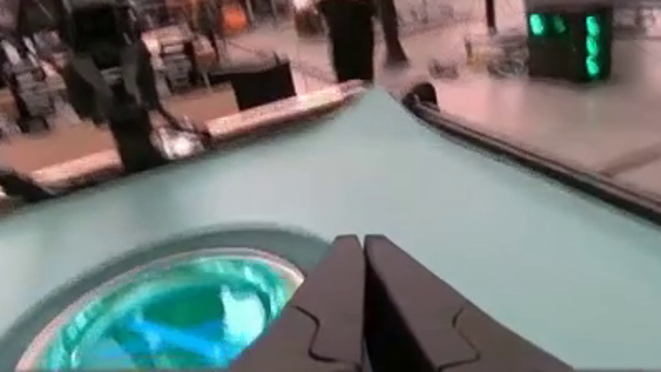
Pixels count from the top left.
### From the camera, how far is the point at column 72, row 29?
20.3 in.

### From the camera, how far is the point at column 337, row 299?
3.0 in.

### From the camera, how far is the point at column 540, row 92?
134.0 in.

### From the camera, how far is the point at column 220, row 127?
31.5 in.

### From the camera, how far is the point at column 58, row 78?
20.3 in.

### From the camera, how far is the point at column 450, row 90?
149.4 in.

